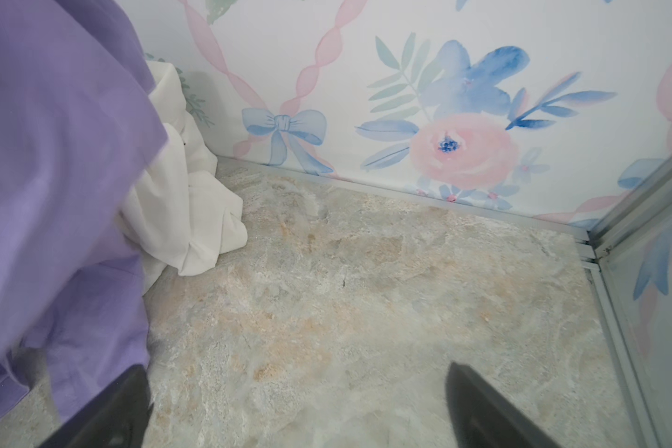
- Checking: how far is the cream-white garment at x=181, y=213 from my camera right now in millimeters? Leave out the unit.
= 375
- how much left or right till im lined up with the cream-white garment
(in millimeters)
= 138 left
